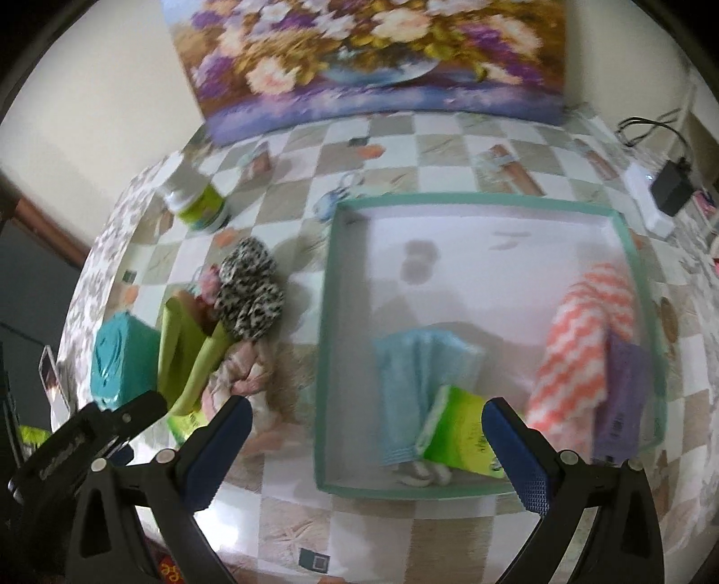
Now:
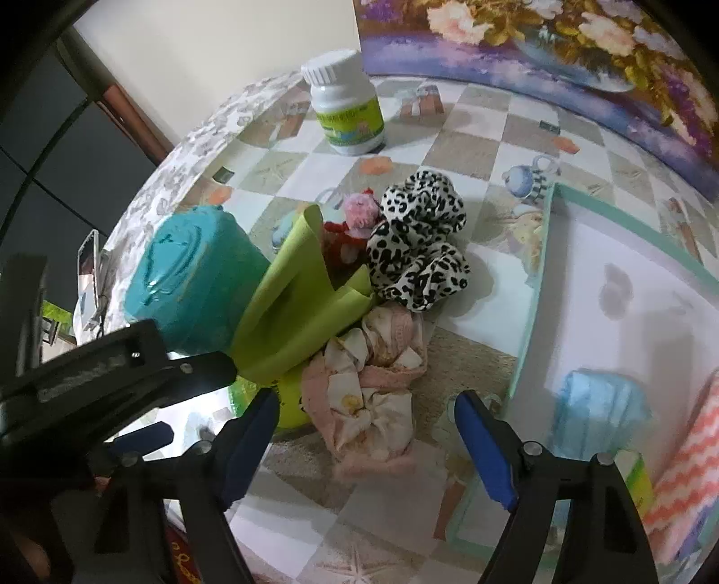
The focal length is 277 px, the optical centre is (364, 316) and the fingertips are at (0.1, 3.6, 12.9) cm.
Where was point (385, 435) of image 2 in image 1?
[252, 421]
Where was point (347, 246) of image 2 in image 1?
[210, 310]
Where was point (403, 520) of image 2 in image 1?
[300, 484]
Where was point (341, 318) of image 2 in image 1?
[208, 359]
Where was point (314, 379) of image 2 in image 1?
[206, 401]
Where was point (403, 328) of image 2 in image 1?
[246, 352]
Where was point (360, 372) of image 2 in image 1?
[230, 387]
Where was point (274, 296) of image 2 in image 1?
[170, 359]
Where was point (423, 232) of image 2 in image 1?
[248, 283]
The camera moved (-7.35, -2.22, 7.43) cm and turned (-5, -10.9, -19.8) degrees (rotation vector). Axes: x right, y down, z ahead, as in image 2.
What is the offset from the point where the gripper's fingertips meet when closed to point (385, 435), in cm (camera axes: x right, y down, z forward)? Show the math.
Same point in image 1: (252, 421)
Lens distortion: too large to triangulate
Depth by eye ≈ 12.0 cm
Right of the camera ≈ 1.0 cm
Down from the camera ≈ 5.5 cm
Offset = (right, down, depth) - fingertips = (1.0, 5.5, 12.0) - (0.1, 3.6, 12.9) = (0.9, 1.9, -0.9) cm
Would closing now pinch that exact spot? maybe
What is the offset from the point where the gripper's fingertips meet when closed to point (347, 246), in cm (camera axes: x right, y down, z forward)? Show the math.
Same point in image 1: (210, 310)
Lens distortion: too large to triangulate
Depth by eye ≈ 17.3 cm
Right of the camera = (x - centre x) × depth / focal length = (347 - 364) × 17.3 / 277 = -1.1 cm
Down from the camera = (y - centre y) × depth / focal length = (246 - 316) × 17.3 / 277 = -4.4 cm
Offset = (right, down, depth) - fingertips = (-1.1, -4.4, 17.3) - (0.1, 3.6, 12.9) = (-1.2, -8.0, 4.4) cm
Would closing now pinch that exact spot? no
